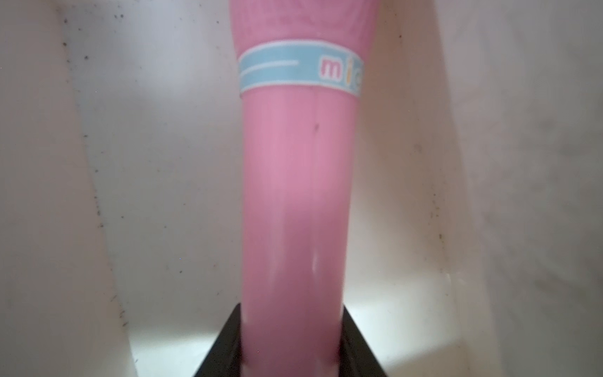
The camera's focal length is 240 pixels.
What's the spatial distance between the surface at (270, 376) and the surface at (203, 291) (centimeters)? roughly 5.7 centimeters
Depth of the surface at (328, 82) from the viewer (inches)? Estimated at 2.4 inches.
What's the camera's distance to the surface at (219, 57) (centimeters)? 10.3 centimeters, roughly.
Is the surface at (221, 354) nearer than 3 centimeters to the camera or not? No
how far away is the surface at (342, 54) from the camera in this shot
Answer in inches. 2.4 inches or so.
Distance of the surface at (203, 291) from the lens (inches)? That's 4.4 inches.
